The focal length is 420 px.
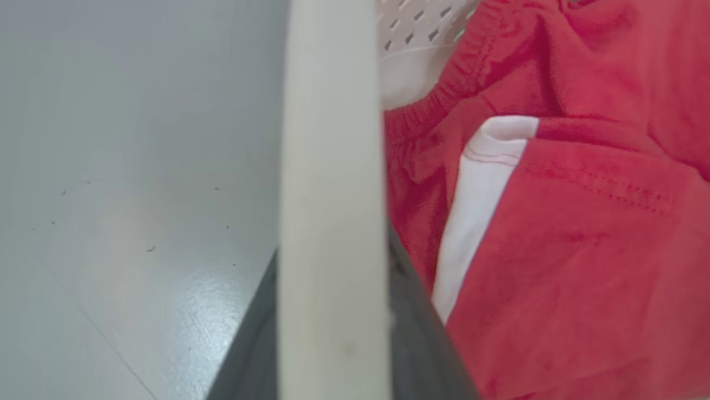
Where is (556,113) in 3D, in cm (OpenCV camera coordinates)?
(7.2, -3.1, 14.5)

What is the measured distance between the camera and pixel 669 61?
0.152m

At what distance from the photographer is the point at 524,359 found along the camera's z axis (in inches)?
6.06

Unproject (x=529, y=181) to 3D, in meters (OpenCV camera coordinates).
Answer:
(0.061, -0.007, 0.144)

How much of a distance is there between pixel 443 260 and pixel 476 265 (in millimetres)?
12

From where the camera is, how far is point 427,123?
0.562 feet

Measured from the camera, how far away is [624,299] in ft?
0.483

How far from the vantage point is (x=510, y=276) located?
150mm

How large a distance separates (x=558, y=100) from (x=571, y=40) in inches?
0.84

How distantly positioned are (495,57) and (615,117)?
4.7cm

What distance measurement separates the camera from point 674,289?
150 mm

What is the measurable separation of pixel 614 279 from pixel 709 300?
4.8 centimetres

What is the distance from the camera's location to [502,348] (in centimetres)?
15.2

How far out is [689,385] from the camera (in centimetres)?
16.9

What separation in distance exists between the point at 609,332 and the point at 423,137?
9.7 centimetres

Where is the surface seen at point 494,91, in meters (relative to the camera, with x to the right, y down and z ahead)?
(0.052, -0.040, 0.151)

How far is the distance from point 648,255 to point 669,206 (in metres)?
0.018

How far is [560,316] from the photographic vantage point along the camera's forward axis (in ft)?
0.491
